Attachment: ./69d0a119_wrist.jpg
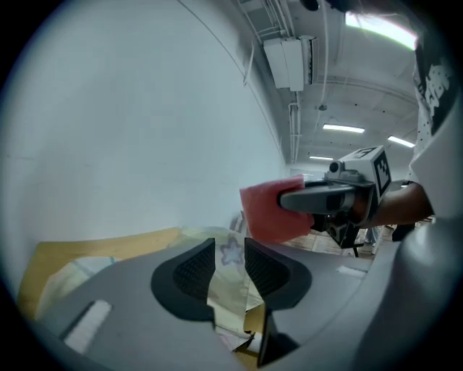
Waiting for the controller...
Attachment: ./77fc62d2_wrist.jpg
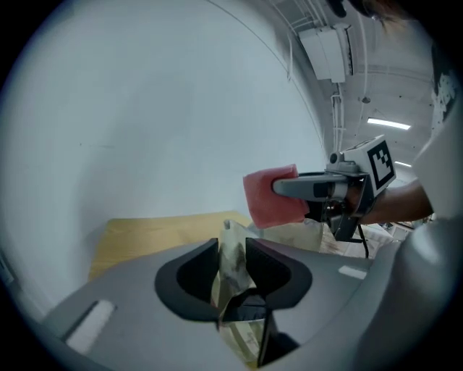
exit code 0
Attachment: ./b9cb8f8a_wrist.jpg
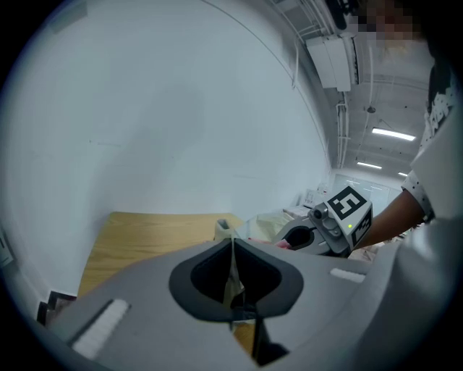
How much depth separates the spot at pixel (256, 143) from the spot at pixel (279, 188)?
roughly 32.5 cm
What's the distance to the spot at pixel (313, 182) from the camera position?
roughly 183.0 cm
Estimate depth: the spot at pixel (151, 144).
roughly 34.5 cm
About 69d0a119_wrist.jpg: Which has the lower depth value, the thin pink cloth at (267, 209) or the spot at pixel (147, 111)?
the thin pink cloth at (267, 209)
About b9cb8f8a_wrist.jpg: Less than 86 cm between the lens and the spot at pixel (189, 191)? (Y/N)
Y
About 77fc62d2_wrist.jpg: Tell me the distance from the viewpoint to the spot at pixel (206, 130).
roughly 44.2 cm
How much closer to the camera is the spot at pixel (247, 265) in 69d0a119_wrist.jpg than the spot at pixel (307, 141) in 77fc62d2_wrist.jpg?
127.6 cm
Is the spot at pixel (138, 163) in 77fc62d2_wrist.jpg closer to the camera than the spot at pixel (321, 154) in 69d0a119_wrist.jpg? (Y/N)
Y
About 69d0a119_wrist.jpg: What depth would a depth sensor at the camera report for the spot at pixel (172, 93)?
roughly 38.3 cm
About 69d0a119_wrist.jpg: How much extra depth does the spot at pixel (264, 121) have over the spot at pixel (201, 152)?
roughly 98.5 cm
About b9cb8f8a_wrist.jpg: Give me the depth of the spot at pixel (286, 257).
roughly 6.2 cm
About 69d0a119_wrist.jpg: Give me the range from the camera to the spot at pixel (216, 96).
roughly 62.2 cm
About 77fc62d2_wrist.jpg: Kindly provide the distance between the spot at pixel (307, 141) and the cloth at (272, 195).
roughly 174.4 cm
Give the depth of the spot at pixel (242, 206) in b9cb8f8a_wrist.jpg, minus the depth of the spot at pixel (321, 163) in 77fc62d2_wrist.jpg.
-173.1 cm
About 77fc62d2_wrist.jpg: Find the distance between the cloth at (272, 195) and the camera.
roughly 16.4 cm
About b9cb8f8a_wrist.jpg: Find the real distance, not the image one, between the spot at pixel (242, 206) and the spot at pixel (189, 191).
roughly 38.6 cm
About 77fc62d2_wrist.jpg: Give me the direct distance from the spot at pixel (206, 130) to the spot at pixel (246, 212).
roughly 57.4 cm
